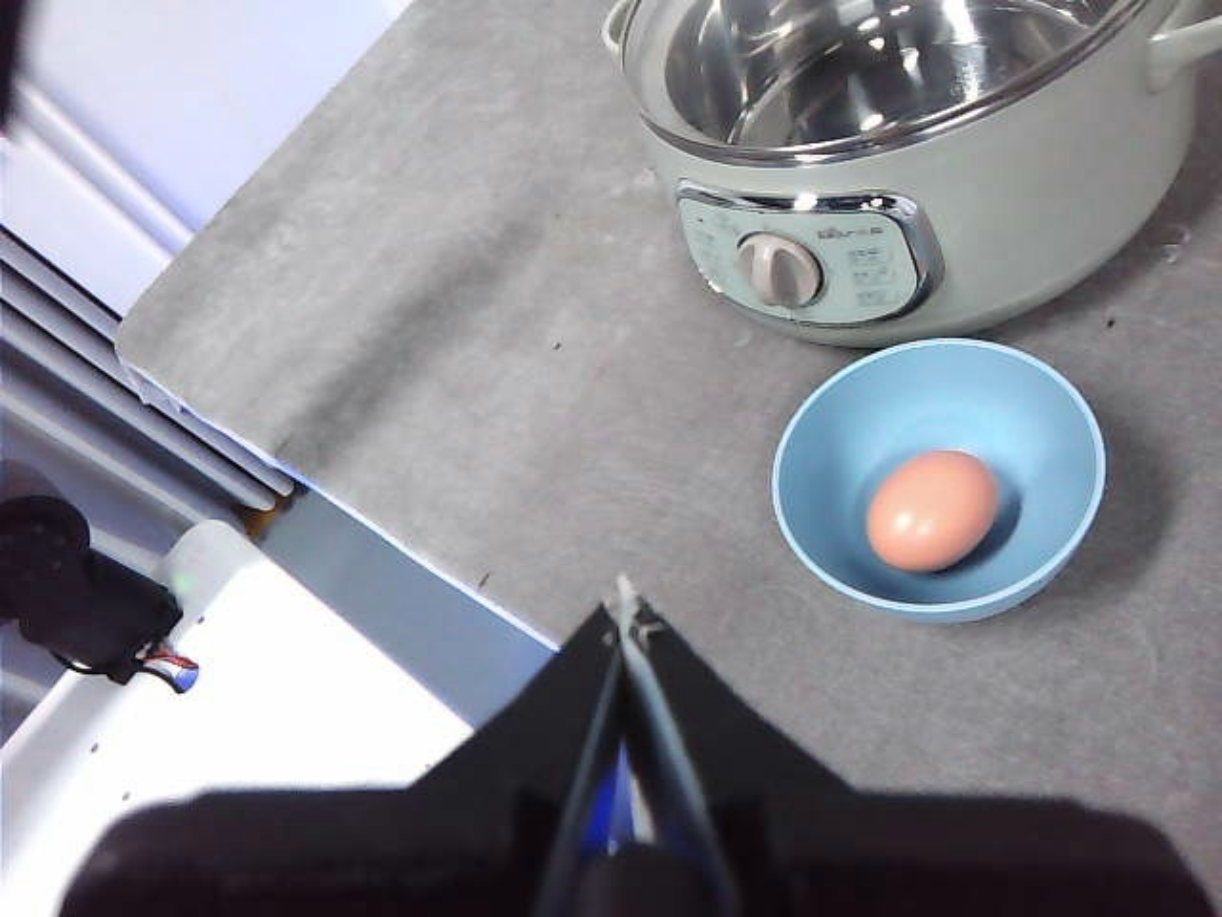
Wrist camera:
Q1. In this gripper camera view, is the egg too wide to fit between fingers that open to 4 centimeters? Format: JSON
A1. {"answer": true}

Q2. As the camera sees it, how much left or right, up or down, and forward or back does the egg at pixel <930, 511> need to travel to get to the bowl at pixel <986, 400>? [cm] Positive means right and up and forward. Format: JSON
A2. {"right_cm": 3.2, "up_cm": 4.5, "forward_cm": 2.5}

